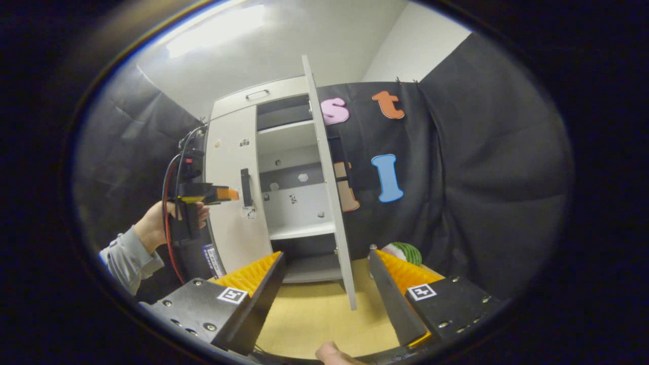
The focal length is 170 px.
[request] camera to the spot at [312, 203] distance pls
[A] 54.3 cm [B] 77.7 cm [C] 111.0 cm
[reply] B
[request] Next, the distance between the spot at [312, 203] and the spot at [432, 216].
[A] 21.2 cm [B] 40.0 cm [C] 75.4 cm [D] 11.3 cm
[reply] C
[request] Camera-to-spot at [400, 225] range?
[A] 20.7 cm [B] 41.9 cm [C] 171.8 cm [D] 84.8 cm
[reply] D
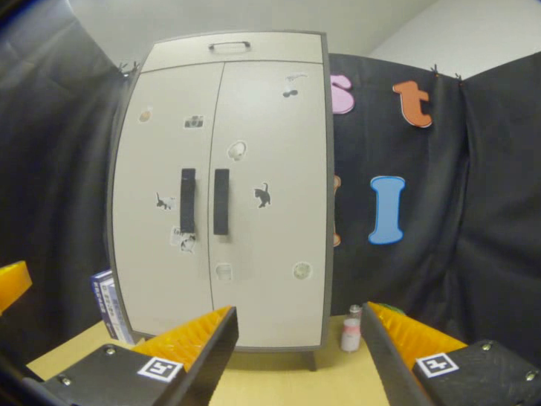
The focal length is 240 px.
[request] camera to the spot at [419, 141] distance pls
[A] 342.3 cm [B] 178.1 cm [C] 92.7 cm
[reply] C
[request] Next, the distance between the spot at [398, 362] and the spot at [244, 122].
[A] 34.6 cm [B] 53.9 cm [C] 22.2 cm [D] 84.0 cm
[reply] B
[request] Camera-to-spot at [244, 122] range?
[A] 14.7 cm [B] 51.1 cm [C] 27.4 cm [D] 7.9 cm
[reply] B
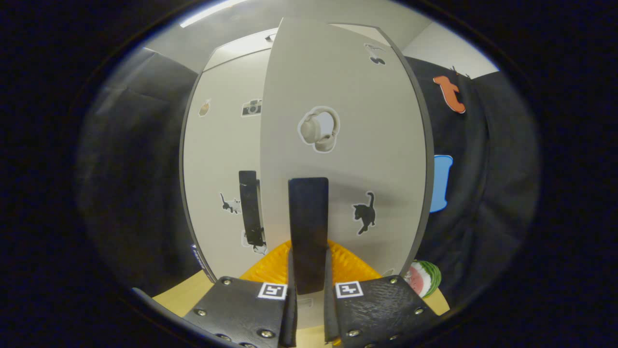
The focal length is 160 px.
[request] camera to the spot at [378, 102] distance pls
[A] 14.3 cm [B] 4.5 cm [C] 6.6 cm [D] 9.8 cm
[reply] A
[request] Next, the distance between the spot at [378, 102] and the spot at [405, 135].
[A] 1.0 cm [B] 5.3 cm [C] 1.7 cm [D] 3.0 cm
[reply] B
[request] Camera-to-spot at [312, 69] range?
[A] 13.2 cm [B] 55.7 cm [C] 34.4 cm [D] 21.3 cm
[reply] A
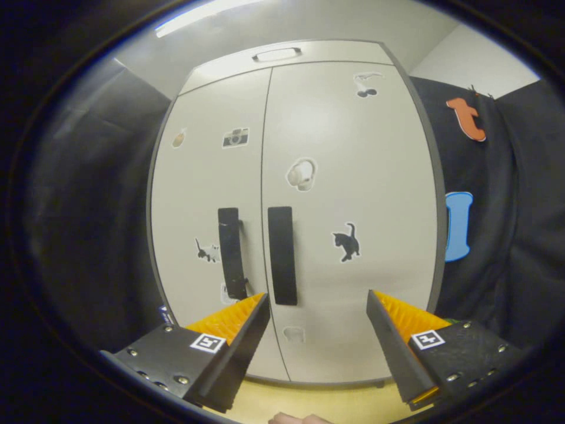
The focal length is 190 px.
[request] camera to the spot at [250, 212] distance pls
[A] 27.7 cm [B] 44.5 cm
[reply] A
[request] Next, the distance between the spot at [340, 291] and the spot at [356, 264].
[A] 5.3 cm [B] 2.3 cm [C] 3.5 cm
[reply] A
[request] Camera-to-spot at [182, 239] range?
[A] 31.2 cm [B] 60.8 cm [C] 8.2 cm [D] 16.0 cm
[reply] A
